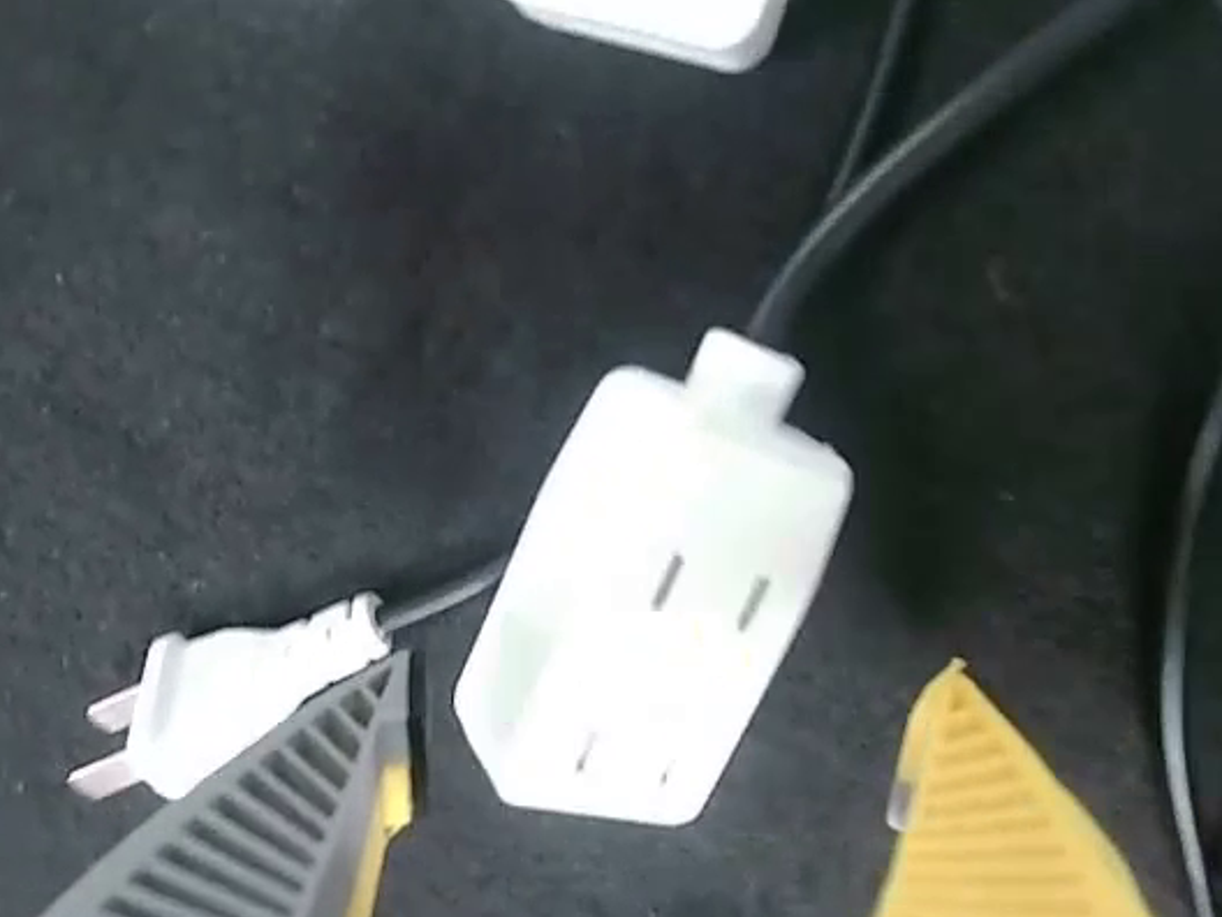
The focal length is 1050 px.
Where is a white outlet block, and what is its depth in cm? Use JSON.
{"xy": [651, 593], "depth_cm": 11.3}
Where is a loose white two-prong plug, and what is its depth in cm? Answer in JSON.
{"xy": [225, 688], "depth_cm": 14.8}
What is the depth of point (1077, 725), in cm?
13.0
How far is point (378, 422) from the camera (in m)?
0.147
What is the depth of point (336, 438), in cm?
15.0
